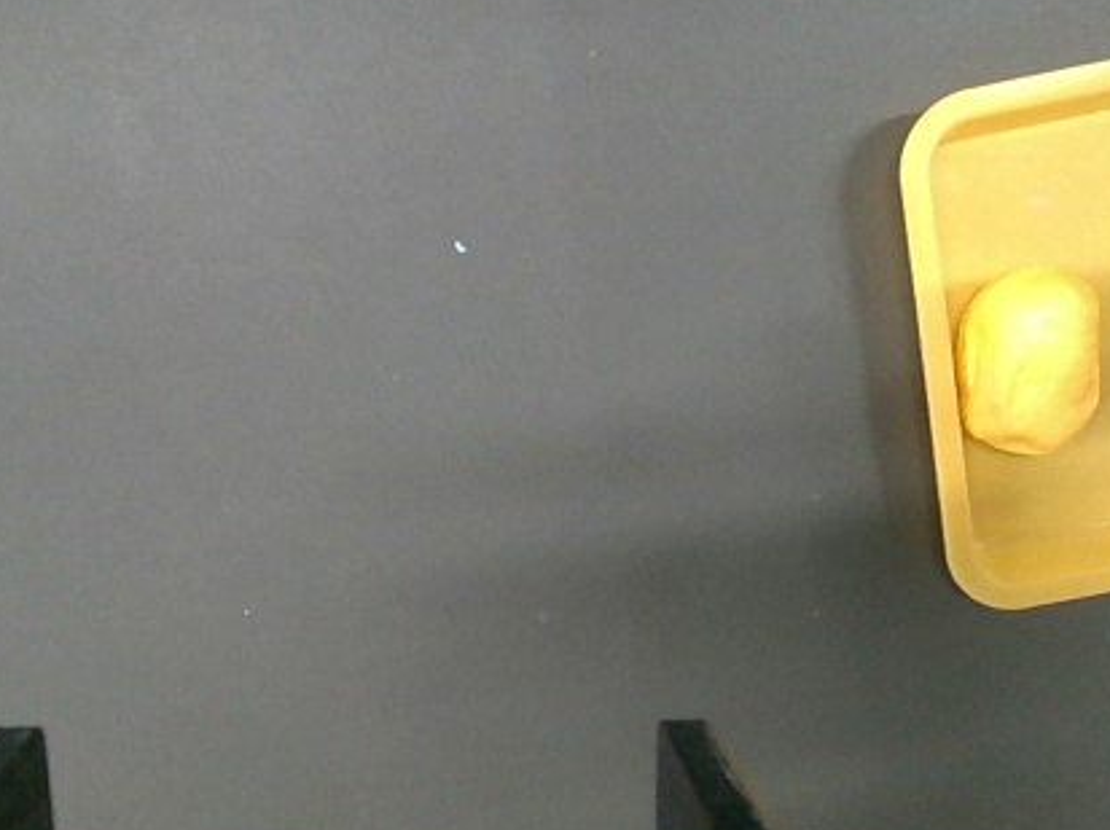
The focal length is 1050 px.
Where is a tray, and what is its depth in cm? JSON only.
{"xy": [1103, 170], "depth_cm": 51.7}
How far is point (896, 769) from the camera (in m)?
0.573
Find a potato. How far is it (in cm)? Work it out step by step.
Pixel: (1033, 326)
Opposite edges: (1028, 269), (1028, 452)
Size in the image = 452 - 269 = 183 px
Actual size ≈ 8.8 cm
Distance from the camera = focal length * actual size / size in the image = 1050 * 8.8 / 183 = 50.5 cm
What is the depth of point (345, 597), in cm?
55.7
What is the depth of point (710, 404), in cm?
54.0
